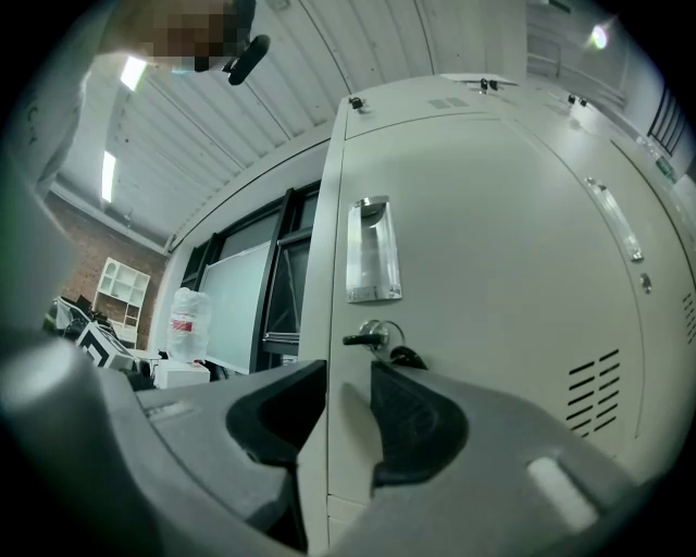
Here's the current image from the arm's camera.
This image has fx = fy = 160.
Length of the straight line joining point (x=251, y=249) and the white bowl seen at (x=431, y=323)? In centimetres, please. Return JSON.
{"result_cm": null}
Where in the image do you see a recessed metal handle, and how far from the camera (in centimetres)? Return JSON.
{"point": [370, 251], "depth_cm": 13.8}
